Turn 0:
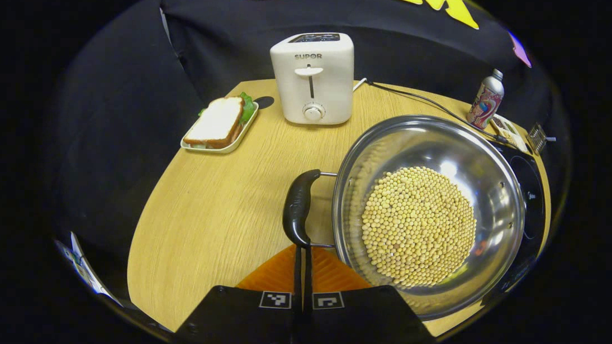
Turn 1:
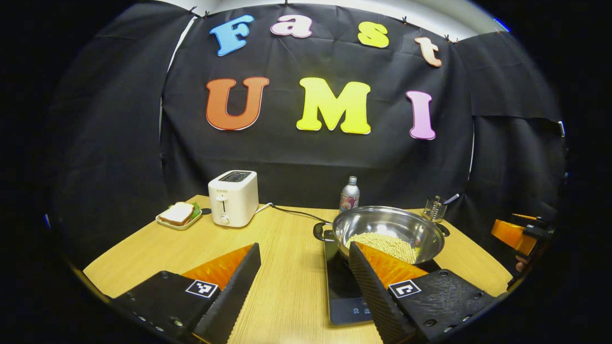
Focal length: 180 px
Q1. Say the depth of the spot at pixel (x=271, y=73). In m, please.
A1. 0.704

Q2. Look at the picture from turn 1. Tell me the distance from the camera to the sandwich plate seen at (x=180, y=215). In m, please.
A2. 0.447

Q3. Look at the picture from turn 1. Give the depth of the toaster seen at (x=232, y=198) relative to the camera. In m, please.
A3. 0.478

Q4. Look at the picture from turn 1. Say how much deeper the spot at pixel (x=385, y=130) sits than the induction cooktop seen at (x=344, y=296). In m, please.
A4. 0.541

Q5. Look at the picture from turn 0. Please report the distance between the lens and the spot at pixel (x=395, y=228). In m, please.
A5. 0.180

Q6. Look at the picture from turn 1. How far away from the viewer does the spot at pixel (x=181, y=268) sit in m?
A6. 0.274

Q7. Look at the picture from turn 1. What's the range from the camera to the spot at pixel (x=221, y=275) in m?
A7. 0.083

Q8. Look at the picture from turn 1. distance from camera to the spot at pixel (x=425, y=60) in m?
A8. 0.652

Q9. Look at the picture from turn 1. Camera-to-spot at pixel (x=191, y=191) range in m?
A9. 0.767

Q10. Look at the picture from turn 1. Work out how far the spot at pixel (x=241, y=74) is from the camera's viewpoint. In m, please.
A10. 0.693

